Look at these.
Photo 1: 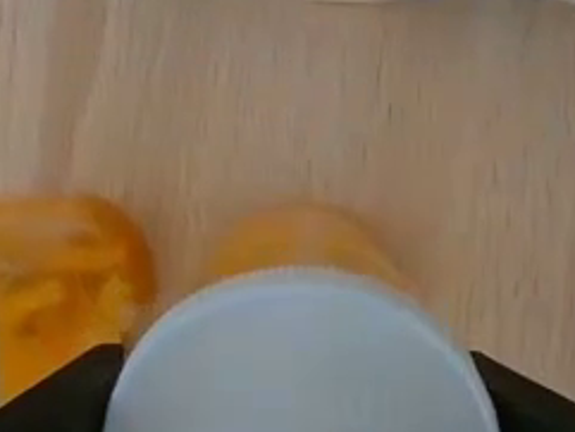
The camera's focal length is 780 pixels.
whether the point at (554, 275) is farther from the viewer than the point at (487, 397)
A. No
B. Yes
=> B
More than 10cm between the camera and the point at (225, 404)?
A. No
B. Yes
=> A
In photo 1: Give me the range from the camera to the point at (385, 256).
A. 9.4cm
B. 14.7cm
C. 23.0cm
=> B
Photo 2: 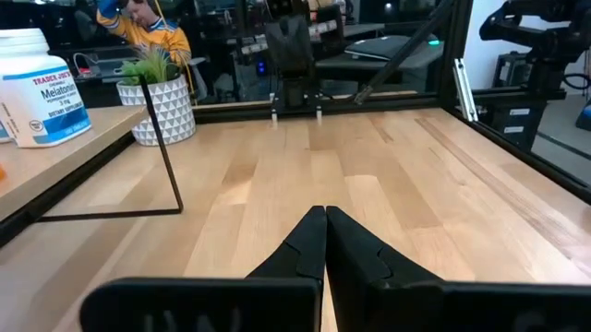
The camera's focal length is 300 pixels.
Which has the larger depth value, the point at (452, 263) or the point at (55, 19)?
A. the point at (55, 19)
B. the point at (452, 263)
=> A
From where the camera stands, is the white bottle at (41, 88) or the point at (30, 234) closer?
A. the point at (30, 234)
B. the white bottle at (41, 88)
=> B
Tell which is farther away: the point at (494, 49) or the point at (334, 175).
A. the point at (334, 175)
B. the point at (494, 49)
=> B
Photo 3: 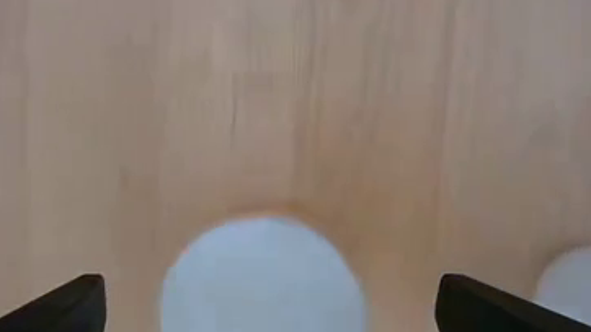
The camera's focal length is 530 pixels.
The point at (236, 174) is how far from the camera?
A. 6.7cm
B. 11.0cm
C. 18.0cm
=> C
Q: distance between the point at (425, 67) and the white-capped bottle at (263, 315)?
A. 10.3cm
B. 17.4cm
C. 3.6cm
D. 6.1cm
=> A
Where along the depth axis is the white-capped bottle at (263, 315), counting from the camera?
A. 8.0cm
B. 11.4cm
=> B
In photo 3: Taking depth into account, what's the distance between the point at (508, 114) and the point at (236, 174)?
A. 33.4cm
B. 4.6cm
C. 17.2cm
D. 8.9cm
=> D
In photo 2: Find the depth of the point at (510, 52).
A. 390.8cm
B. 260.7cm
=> B
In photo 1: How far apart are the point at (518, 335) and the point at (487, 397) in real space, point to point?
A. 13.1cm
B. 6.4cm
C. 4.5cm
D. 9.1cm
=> B
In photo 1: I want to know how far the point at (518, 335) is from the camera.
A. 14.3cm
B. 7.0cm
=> A
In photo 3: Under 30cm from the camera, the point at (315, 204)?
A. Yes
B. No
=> A
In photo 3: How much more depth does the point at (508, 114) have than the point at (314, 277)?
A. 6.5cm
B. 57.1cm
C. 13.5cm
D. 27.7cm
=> A
